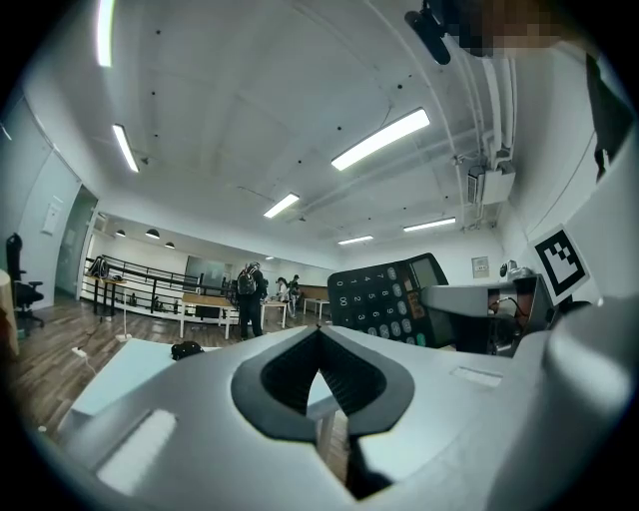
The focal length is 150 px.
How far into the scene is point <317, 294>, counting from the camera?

6.45 m

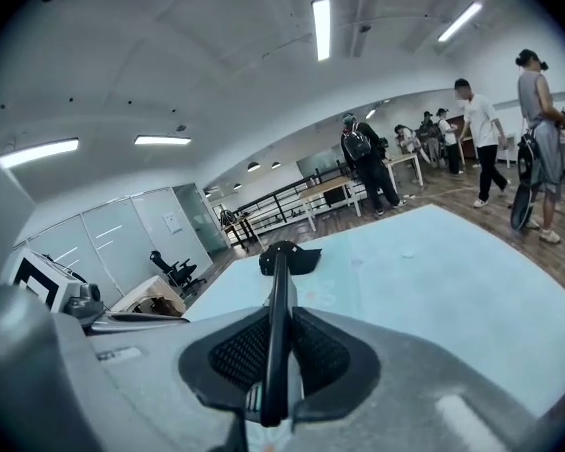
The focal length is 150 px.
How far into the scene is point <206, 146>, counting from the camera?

3.74 m

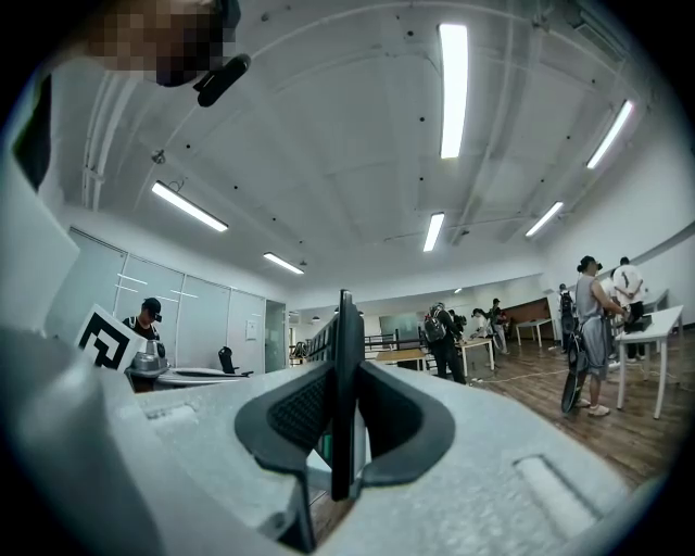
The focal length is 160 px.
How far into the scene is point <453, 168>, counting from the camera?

2.14 m

